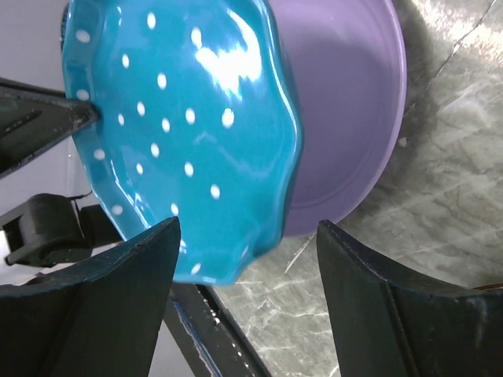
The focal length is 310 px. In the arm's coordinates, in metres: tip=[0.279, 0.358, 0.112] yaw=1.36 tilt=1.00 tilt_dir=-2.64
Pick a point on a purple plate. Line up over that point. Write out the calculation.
Purple plate: at (344, 47)
Going straight down, the gripper lands at: (259, 221)
Error right in the picture ≈ -0.008 m (measured parallel to the ground, though from here the point appears right of the landing spot)
Error up in the picture ≈ 0.099 m
Picture right, in the arm's axes = (cos(yaw), sin(yaw)) = (cos(1.36), sin(1.36)) = (0.209, 0.978)
Picture up, in the arm's axes = (-sin(yaw), cos(yaw)) = (-0.978, 0.209)
Move = error right × picture right + error up × picture up = -0.008 × (0.209, 0.978) + 0.099 × (-0.978, 0.209) = (-0.098, 0.013) m
Goal = tip + move = (0.279, 0.358) + (-0.098, 0.013) = (0.181, 0.371) m
Length of the move = √((-0.098)² + 0.013²) = 0.099 m
Lined up before the move (within 0.02 m)? 0.099 ≥ 0.02, so no
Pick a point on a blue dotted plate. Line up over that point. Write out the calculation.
Blue dotted plate: at (196, 140)
Going straight down, the gripper lands at: (259, 221)
Error right in the picture ≈ -0.046 m
Error up in the picture ≈ 0.039 m
Picture right, in the arm's axes = (cos(yaw), sin(yaw)) = (cos(1.36), sin(1.36)) = (0.209, 0.978)
Picture up, in the arm's axes = (-sin(yaw), cos(yaw)) = (-0.978, 0.209)
Move = error right × picture right + error up × picture up = -0.046 × (0.209, 0.978) + 0.039 × (-0.978, 0.209) = (-0.048, -0.037) m
Goal = tip + move = (0.279, 0.358) + (-0.048, -0.037) = (0.231, 0.321) m
Length of the move = √((-0.048)² + (-0.037)²) = 0.061 m
Lined up before the move (within 0.02 m)? 0.061 ≥ 0.02, so no
